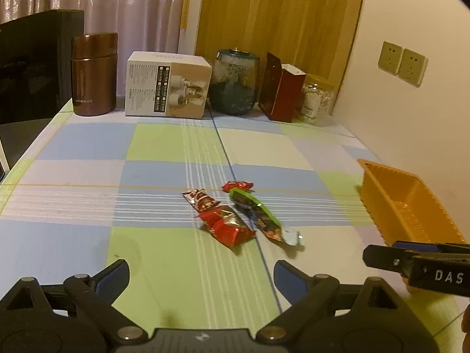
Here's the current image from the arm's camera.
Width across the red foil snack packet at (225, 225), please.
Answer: 51 millimeters
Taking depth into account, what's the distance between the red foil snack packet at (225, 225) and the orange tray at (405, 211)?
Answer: 415 millimeters
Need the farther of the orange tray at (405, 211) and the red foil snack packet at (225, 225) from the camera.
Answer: The orange tray
